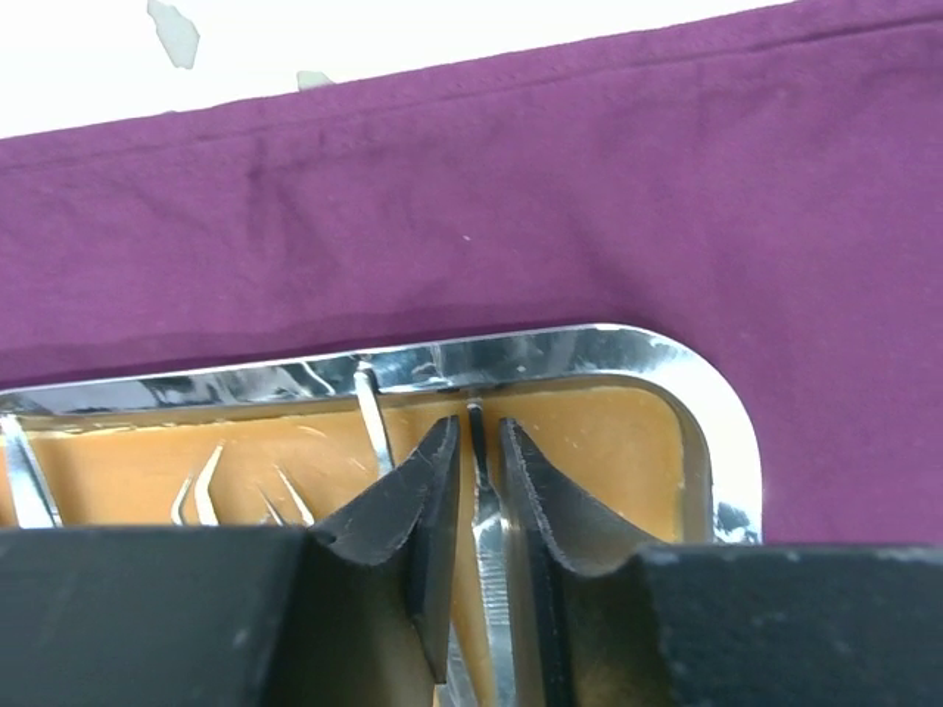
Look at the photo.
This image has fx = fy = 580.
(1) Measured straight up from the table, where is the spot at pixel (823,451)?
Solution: The spot at pixel (823,451) is 0.0 cm above the table.
